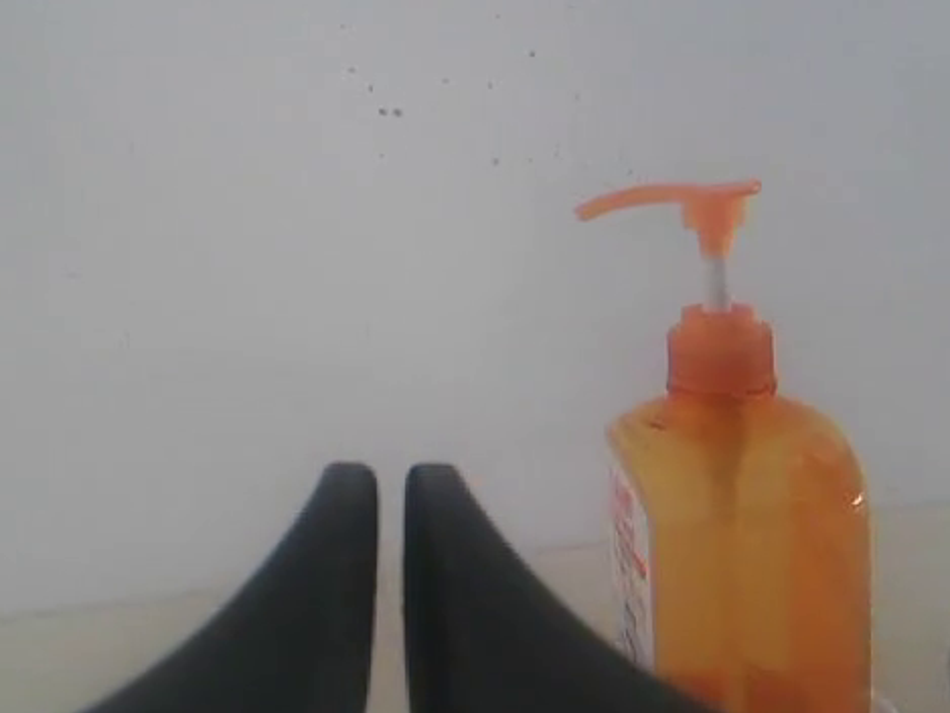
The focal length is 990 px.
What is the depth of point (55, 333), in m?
0.607
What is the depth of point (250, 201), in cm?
60.6
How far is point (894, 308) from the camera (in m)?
0.663
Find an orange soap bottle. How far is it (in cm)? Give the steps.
Position in the image: (750, 533)
Opposite edges: (613, 504), (865, 482)
Size in the image = sqrt((865 - 613)^2 + (504 - 482)^2) = 253 px
Actual size: about 8.7 cm
Depth = focal length * actual size / size in the image = 990 * 8.7 / 253 = 34.0 cm
